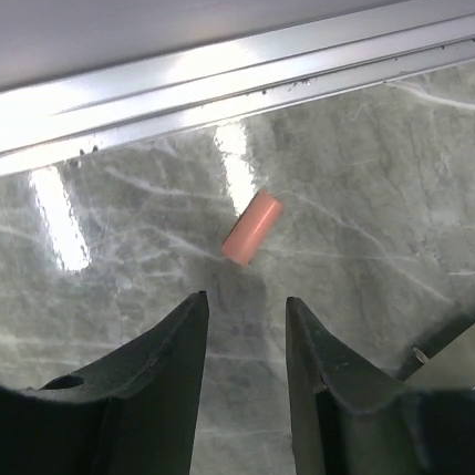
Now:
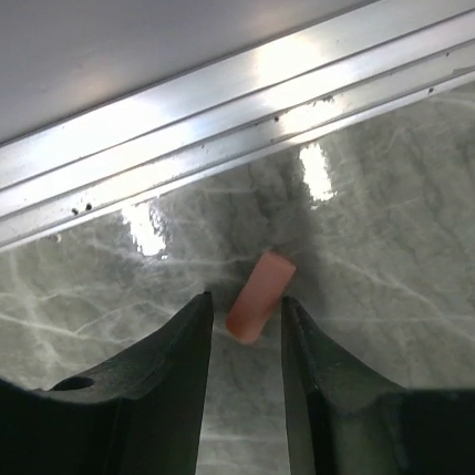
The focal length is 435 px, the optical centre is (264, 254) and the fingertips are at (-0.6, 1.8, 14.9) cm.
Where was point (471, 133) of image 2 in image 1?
[414, 113]
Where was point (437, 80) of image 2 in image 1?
[389, 76]
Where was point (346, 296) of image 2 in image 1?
[315, 233]
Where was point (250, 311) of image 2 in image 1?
[243, 242]
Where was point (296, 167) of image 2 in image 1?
[285, 124]
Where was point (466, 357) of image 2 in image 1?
[404, 290]
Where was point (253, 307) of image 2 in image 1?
[246, 238]
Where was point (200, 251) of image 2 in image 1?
[202, 186]
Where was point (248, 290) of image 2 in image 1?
[243, 224]
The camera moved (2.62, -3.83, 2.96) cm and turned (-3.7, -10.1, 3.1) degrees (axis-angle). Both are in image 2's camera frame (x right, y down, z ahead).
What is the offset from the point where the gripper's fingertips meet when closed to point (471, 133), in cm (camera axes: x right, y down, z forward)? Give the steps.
Same point in image 1: (414, 113)
Lens distortion: small
Corrected for the turn = (414, 113) rotated by (3.7, 10.1, -3.1) degrees = (502, 57)
Shift in y = 57 - 133 = -76 px
Pixels from centre = 57 - 254 = -197 px
Depth = (focal length * move down - pixels from centre * move ahead) / shift = (435 * (-3.83) - (-197) * 2.96) / (-76) = (-1666.05 - (-583.12)) / (-76) = -1082.93 / (-76) = 14.2 cm
Right of the camera = (x - centre x) * depth / focal length = (471 - 264) * 14.2 / 435 = 6.8 cm
Down from the camera = (y - centre y) * depth / focal length = (133 - 254) * 14.2 / 435 = -3.9 cm
From the fingertips = (right, down, depth) - fingertips = (6.8, -3.9, 14.2) - (-0.6, 1.8, 14.9) = (7.4, -5.7, -0.7) cm
Between the fingers? no
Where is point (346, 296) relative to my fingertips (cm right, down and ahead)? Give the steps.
Same point in image 1: (315, 233)
Lens distortion: small
Corrected for the turn = (315, 233) rotated by (3.7, 10.1, -3.1) degrees = (394, 198)
Shift in y = 198 - 296 = -98 px
Pixels from centre = 198 - 254 = -56 px
Depth = (focal length * move down - pixels from centre * move ahead) / shift = (435 * (-3.83) - (-56) * 2.96) / (-98) = (-1666.05 - (-165.76)) / (-98) = -1500.29 / (-98) = 15.3 cm
Right of the camera = (x - centre x) * depth / focal length = (346 - 264) * 15.3 / 435 = 2.9 cm
Down from the camera = (y - centre y) * depth / focal length = (296 - 254) * 15.3 / 435 = 1.5 cm
From the fingertips = (right, down, depth) - fingertips = (2.9, 1.5, 15.3) - (-0.6, 1.8, 14.9) = (3.5, -0.3, 0.4) cm
Between the fingers? maybe
